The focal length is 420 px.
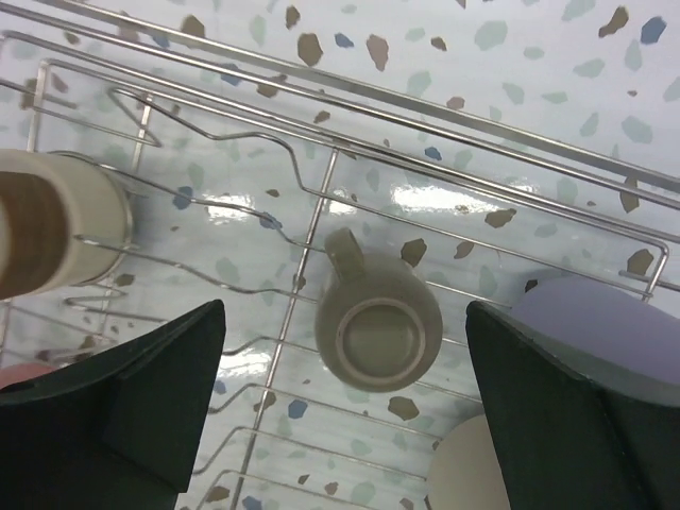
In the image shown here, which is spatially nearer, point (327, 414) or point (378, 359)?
point (378, 359)

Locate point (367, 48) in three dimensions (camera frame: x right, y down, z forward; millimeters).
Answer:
(11, -126, 245)

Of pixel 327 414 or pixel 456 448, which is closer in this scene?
pixel 456 448

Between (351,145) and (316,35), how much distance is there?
0.219ft

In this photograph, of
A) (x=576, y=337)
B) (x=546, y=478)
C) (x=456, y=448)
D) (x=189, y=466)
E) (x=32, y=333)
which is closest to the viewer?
(x=546, y=478)

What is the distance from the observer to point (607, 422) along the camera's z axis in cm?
6.6

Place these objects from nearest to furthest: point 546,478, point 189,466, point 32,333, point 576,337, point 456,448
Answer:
point 546,478, point 189,466, point 576,337, point 456,448, point 32,333

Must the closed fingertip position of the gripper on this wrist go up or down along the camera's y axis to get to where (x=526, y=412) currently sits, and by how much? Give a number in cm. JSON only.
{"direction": "down", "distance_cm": 1.7}

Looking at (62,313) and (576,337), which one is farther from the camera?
(62,313)

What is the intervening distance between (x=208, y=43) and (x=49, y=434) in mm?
245

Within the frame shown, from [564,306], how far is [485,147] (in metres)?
0.106

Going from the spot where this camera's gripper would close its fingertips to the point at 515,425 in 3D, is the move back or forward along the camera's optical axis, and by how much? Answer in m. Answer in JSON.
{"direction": "back", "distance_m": 0.045}

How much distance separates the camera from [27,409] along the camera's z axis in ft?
0.200

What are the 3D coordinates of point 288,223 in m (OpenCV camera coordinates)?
(-0.038, -0.024, 0.263)

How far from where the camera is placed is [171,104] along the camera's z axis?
255 millimetres

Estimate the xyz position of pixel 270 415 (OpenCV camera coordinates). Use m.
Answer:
(-0.053, 0.105, 0.283)

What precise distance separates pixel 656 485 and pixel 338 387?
0.755 feet

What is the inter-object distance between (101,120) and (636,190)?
1.090 ft

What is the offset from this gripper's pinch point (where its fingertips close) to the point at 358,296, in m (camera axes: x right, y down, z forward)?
(0.006, -0.002, 0.036)

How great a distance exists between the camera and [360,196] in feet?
0.846

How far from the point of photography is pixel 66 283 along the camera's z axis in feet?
0.701

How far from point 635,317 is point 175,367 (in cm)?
17.6

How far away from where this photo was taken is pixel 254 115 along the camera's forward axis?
0.254 meters

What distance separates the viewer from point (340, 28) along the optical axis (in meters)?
0.244

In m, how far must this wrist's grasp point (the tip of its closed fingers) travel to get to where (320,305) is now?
0.055

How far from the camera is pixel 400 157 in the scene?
25.3 centimetres

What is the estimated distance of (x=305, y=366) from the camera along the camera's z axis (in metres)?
0.276
